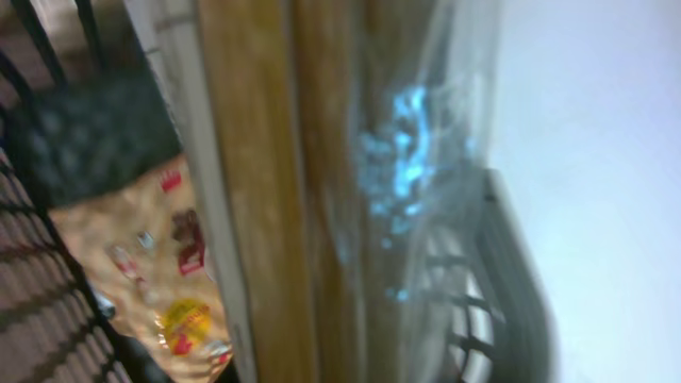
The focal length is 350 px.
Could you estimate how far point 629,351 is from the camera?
0.335 meters

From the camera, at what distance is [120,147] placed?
35.9 centimetres

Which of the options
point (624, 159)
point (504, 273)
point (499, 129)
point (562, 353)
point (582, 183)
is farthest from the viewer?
point (562, 353)

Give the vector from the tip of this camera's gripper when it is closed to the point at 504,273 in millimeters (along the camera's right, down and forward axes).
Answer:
(125, 28, 161)

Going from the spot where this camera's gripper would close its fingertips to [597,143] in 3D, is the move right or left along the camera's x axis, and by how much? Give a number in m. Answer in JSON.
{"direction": "right", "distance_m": 0.223}

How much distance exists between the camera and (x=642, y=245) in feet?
0.968

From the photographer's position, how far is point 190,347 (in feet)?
0.980

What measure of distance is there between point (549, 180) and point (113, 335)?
423 mm

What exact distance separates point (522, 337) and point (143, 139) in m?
0.400

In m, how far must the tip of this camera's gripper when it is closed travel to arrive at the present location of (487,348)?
0.226

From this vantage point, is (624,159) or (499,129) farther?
(499,129)

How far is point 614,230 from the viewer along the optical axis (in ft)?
1.006

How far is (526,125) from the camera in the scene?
1.085ft

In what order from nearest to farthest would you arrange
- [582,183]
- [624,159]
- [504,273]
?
[504,273], [624,159], [582,183]

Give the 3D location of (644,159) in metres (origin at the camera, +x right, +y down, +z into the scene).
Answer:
(0.245, -0.025, 0.273)

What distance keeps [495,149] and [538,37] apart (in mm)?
112

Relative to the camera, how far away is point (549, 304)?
382 mm

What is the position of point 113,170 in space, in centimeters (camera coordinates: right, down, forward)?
(-23.0, -2.0, 35.2)

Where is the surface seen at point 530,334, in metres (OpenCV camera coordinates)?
(0.142, 0.107, 0.252)

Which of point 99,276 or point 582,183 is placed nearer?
point 99,276

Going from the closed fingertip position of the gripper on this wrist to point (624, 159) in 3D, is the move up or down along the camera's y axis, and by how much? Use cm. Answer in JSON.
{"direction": "up", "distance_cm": 6.1}

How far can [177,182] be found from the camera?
32.0 centimetres

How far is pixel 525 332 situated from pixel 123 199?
343mm

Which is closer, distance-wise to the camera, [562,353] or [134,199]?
[134,199]

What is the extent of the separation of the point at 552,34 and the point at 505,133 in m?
0.096

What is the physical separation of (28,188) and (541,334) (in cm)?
45.6

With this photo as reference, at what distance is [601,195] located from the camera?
30.4cm
